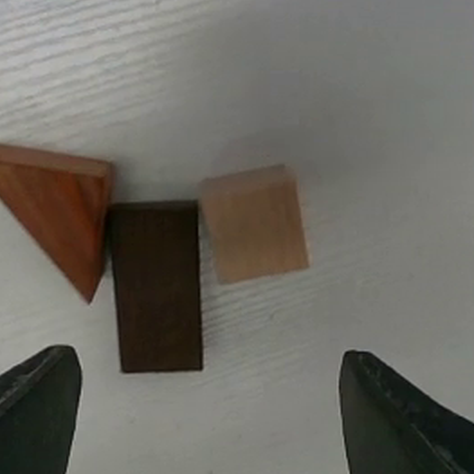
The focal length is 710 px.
(1) Facing the camera, which way do I nudge the pale cube at (256, 224) so it gets nearer the red-brown wedge, my left or right?
Solution: Right
(2) Turn the image a quarter turn counterclockwise. Which of the red-brown wedge or the dark brown block at (157, 285) would then be further right?
Solution: The dark brown block
(3) Suppose the image is mirrored so that its left and right trade places. Is the red-brown wedge then on the right or left side?
Solution: Right
(4) Scanning the picture right to left like Arabic text, which would you reach first, the pale cube at (256, 224) or the dark brown block at (157, 285)?
Solution: The pale cube
(5) If an object at the centre and the dark brown block at (157, 285) were listed from right to left, would the dark brown block at (157, 285) be listed before or after the centre object?
Solution: After
